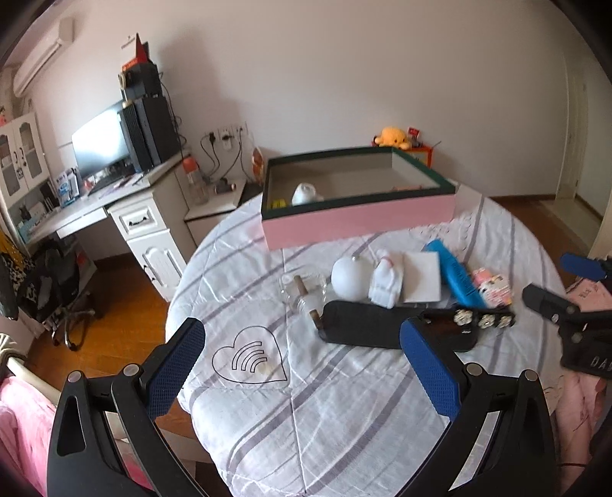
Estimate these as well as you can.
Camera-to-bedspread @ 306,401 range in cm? About 15.1 cm.
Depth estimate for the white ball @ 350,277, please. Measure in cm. I'd estimate 20.2 cm.
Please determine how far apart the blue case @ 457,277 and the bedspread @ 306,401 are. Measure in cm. Roughly 18.1 cm.
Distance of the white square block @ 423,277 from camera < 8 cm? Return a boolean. false
